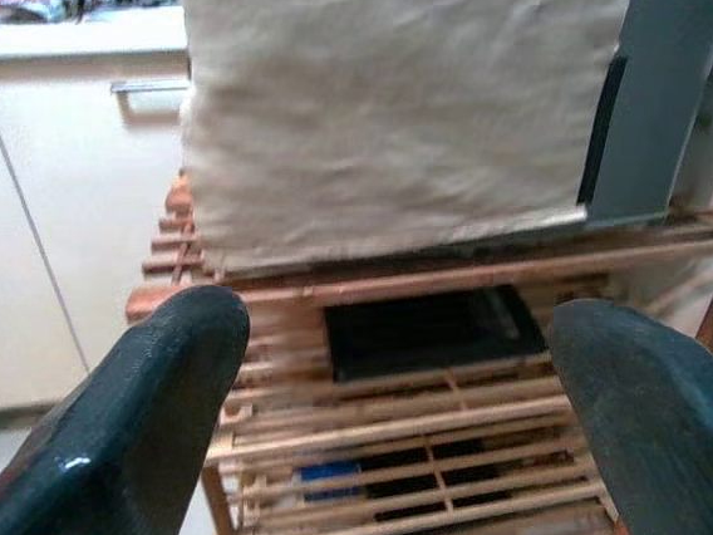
Along the viewing direction, how far away is point (x=566, y=150) in mm?
=> Approx. 405 mm.
Please tell me the depth of point (x=245, y=425) as seen from the camera. (Unit: mm)
=> Approx. 571 mm.
Is point (x=320, y=69) less than 650 mm out from the lens? Answer yes or no.
=> Yes.
Tell me the distance from the viewpoint to point (x=247, y=176). (Unit: mm)
=> Approx. 382 mm.
Distance, point (x=138, y=11) to point (x=247, y=176) in mm?
=> Approx. 593 mm.
In the actual world, point (x=245, y=425) is how far from point (x=210, y=165) in mm?
=> Approx. 319 mm.
From where this photo was taken, how far away is point (x=138, y=11) in mm?
=> Approx. 795 mm.
